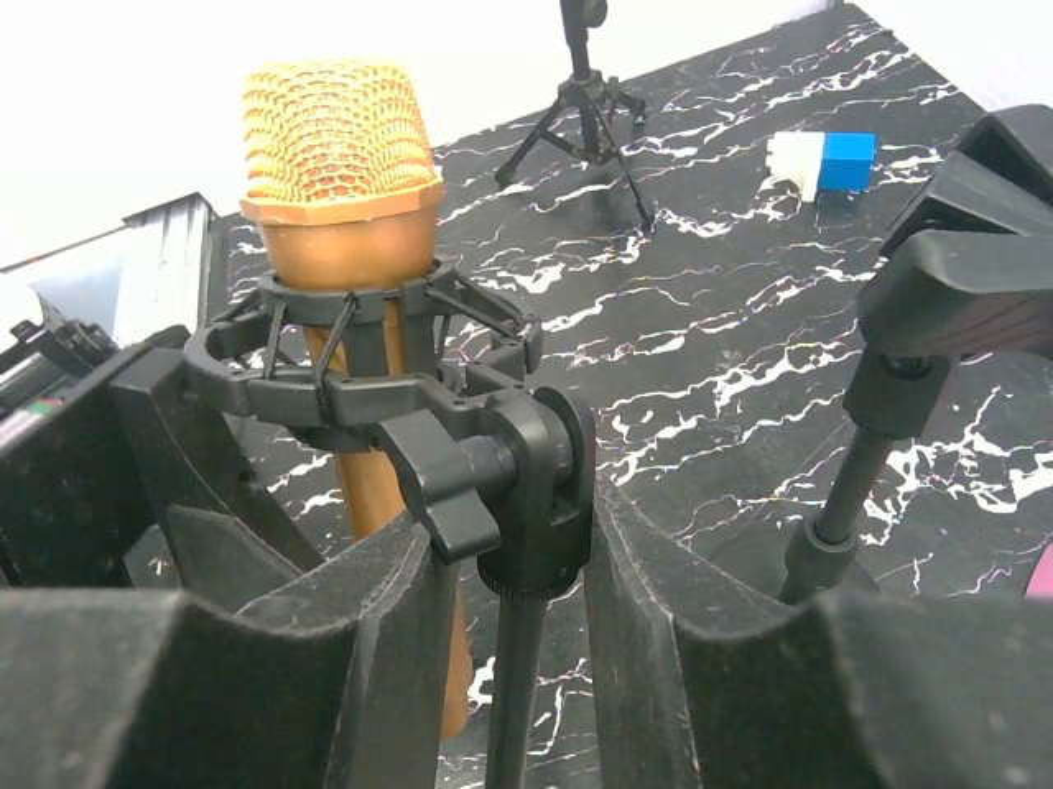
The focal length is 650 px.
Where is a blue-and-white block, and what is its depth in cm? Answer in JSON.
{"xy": [816, 160], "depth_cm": 51.9}
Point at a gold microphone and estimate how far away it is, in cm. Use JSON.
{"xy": [346, 181], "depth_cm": 14.4}
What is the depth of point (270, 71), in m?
0.141
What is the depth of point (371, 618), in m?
0.067
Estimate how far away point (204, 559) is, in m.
0.186
